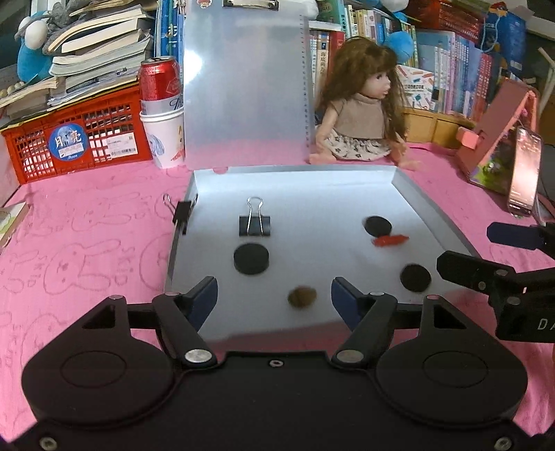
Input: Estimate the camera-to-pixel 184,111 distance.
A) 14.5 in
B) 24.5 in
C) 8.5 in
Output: A)
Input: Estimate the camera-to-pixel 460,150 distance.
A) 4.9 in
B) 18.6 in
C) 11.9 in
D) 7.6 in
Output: B)
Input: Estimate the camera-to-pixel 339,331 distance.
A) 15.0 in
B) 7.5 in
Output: B)
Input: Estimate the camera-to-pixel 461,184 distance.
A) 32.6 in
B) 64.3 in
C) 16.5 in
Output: C)
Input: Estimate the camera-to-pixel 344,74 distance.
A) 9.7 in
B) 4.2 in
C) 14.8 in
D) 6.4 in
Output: C)
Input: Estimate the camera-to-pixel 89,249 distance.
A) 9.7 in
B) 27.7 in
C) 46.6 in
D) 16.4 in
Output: A)
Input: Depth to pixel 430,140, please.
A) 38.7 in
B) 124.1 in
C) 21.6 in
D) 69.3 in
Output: C)
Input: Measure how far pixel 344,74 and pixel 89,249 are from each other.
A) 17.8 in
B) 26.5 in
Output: A)
